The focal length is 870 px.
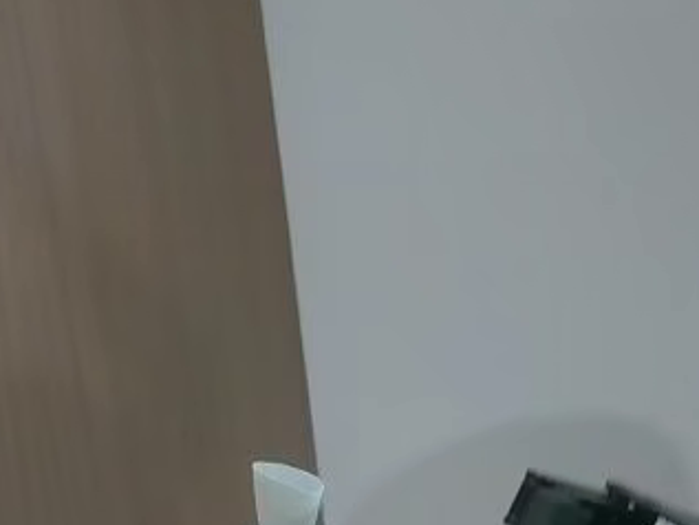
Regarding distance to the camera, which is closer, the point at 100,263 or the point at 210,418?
the point at 100,263

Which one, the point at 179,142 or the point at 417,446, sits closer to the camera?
the point at 179,142

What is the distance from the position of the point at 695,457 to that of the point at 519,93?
329 mm

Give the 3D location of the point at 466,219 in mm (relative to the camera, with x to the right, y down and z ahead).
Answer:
(98, -35, 771)

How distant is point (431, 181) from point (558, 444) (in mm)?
254

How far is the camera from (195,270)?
2.276 ft

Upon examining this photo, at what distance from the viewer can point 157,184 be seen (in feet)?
2.15

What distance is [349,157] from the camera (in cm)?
80.2

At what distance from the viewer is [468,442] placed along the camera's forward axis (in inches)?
31.51

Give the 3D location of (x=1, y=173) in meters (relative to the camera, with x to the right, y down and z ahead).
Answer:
(-0.211, -0.055, 0.513)

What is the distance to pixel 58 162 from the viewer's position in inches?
22.01

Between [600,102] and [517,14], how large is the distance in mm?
96

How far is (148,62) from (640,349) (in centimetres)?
45.1

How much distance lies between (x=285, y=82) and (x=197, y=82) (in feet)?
0.39

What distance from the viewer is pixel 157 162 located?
0.66 meters

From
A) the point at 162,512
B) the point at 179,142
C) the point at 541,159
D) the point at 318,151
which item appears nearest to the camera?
the point at 162,512

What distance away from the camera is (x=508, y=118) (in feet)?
2.44

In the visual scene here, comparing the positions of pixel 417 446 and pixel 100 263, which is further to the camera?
pixel 417 446

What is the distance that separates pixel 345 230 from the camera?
32.08 inches

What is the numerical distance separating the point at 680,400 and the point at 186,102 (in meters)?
0.46

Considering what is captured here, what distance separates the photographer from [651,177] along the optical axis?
27.98 inches

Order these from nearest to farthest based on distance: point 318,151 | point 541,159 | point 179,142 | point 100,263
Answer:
point 100,263 → point 179,142 → point 541,159 → point 318,151

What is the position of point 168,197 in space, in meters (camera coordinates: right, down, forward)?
(-0.140, -0.050, 0.669)
